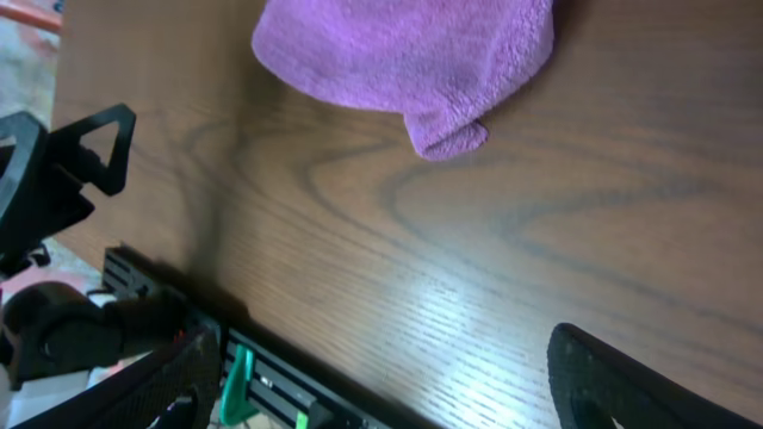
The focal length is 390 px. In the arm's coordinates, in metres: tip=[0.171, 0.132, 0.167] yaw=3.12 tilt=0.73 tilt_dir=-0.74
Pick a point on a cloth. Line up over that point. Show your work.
Cloth: at (422, 58)
Going straight down, the gripper lands at: (538, 276)
Offset right in the image ≈ -0.074 m
Offset up in the image ≈ 0.150 m
Image right, in the arm's axes = (cos(yaw), sin(yaw)) = (cos(3.12), sin(3.12)) = (-1.000, 0.022)
Image up, in the arm's axes = (-sin(yaw), cos(yaw)) = (-0.022, -1.000)
Move = offset right × image right + offset up × image up = -0.074 × (-1.000, 0.022) + 0.150 × (-0.022, -1.000) = (0.071, -0.152) m
Target = tip + move = (0.171, 0.132) + (0.071, -0.152) = (0.242, -0.020) m
Length of the move = √(0.071² + (-0.152)²) = 0.168 m
Lined up to begin with (within 0.02 m)? 0.168 ≥ 0.02, so no
